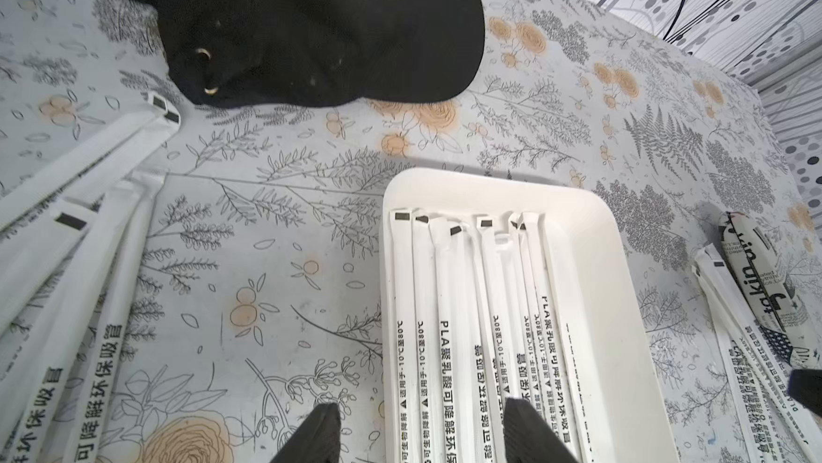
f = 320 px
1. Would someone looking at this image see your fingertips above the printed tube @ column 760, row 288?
no
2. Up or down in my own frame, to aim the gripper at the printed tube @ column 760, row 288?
down
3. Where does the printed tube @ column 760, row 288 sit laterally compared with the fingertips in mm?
right: 354 mm
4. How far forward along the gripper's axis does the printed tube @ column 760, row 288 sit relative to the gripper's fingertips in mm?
203 mm
